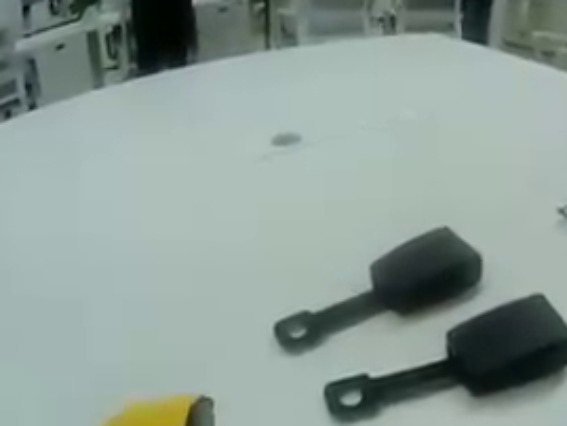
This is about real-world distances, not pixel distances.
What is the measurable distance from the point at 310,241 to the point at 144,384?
0.191m

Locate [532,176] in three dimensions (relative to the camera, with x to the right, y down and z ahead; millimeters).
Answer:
(281, -42, 452)

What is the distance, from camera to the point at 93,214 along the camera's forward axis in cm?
47.8

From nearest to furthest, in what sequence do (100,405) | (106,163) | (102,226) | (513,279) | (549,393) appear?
1. (549,393)
2. (100,405)
3. (513,279)
4. (102,226)
5. (106,163)

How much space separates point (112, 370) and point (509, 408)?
267 millimetres

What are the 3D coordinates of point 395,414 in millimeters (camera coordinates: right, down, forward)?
(59, 121, 243)

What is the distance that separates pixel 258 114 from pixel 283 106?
0.160 ft

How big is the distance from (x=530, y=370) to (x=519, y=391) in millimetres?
16

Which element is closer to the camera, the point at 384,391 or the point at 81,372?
the point at 384,391

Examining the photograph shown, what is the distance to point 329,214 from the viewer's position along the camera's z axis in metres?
0.430

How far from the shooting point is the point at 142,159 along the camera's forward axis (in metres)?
0.581

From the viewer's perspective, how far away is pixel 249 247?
0.399 metres

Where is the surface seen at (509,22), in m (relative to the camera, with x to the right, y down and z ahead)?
(1.900, -1.730, 3.347)

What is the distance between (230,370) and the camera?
28.9cm

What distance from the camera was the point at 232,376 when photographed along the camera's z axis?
285 mm

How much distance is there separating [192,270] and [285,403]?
0.155 metres

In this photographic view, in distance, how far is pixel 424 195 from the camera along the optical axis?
17.42 inches

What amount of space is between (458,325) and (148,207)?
34.0cm

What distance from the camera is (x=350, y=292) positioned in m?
0.337

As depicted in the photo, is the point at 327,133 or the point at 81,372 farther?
the point at 327,133

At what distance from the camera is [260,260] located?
0.383m

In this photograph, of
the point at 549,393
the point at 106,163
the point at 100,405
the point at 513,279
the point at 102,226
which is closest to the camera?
the point at 549,393
